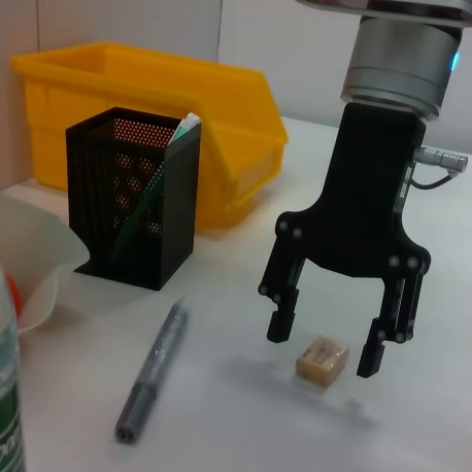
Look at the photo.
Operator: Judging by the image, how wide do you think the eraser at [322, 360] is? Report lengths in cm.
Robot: 2.6
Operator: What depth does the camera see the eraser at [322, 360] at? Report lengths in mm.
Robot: 381
